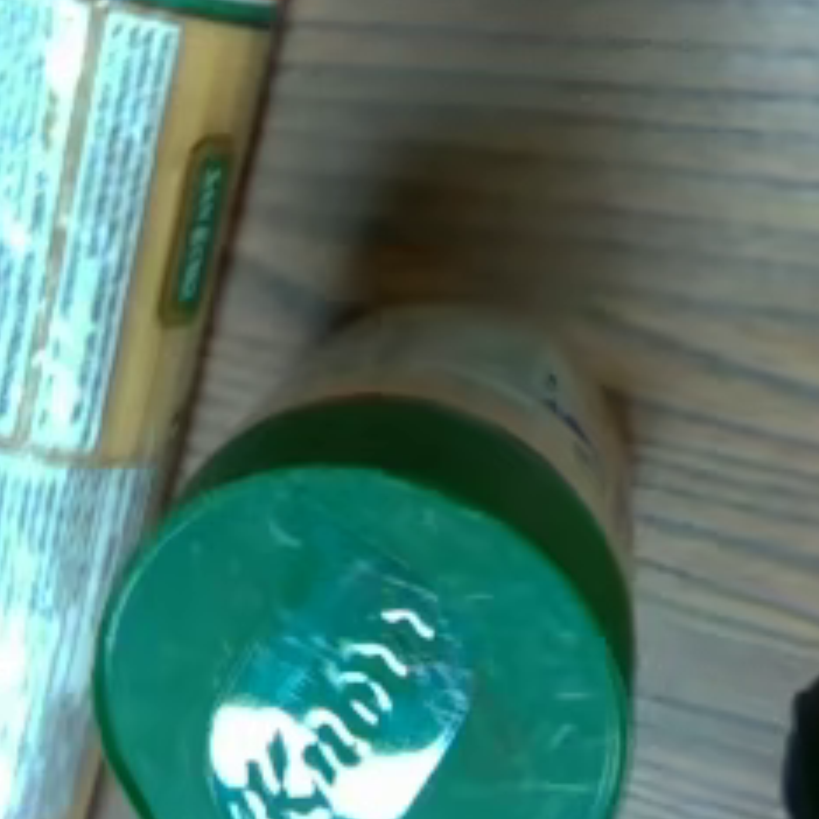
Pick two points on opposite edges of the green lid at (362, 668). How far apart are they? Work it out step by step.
True size ≈ 6.3 cm
Edge pixels: (99, 668), (628, 668)
Size in the image = 628 − 99 = 529 px
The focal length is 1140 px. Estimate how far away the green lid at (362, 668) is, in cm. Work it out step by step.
Distance = focal length × true size / size in the image = 1140 × 6.3 / 529 = 13.6 cm
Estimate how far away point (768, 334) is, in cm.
19.6
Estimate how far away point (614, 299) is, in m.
0.20
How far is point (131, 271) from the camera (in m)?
0.19
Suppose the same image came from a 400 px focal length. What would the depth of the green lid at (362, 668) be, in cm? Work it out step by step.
Distance = focal length × true size / size in the image = 400 × 6.3 / 529 = 4.8 cm
